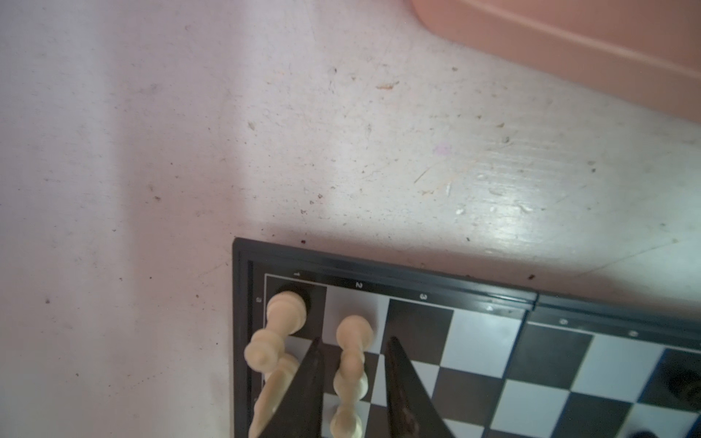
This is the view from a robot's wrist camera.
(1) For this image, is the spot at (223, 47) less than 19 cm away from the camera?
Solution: yep
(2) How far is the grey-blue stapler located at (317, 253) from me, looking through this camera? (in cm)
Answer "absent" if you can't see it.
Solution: absent
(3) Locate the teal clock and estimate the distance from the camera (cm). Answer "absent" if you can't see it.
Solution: absent
